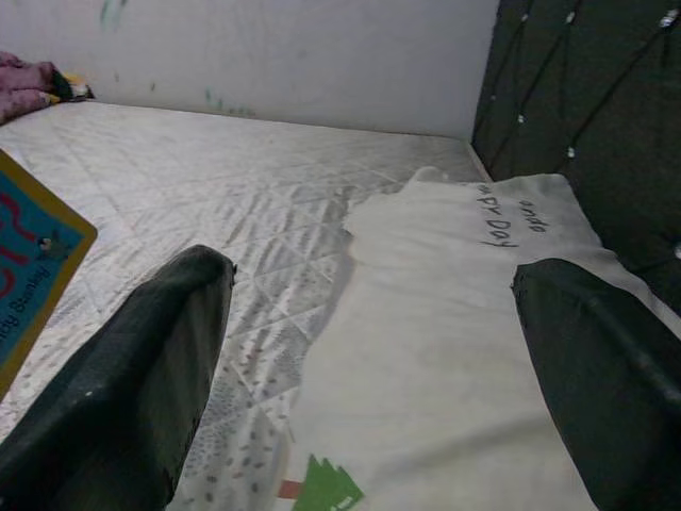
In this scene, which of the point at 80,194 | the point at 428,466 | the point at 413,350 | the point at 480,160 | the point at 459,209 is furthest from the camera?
the point at 480,160

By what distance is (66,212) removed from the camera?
1.020 ft

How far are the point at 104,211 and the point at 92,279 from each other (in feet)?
0.737

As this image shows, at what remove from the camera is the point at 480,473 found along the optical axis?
0.232 meters

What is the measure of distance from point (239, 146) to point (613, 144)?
88.3 centimetres

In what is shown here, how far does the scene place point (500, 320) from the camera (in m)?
0.314

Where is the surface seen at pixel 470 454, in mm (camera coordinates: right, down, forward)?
(72, 113, 241)

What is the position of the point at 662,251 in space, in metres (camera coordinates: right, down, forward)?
(0.313, 0.001, 0.424)

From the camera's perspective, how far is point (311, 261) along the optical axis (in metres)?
0.685

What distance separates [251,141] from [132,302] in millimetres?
1194

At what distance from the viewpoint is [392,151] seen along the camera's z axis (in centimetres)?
119.9

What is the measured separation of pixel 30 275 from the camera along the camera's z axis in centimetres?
28.3

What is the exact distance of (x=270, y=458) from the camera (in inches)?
15.56

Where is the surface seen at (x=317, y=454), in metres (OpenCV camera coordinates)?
(-0.016, 0.131, 0.279)

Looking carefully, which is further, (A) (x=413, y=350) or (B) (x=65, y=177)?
(B) (x=65, y=177)

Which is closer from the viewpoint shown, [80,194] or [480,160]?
[80,194]

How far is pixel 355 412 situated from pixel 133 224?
0.601 m

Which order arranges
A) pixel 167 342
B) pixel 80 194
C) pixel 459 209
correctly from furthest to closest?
pixel 80 194 > pixel 459 209 > pixel 167 342

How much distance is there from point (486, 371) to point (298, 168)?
824 mm

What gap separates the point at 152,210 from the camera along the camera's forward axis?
2.601ft

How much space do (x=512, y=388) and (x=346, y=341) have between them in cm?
13.5

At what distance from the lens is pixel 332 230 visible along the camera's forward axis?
77.9 cm

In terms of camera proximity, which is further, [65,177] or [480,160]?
[480,160]
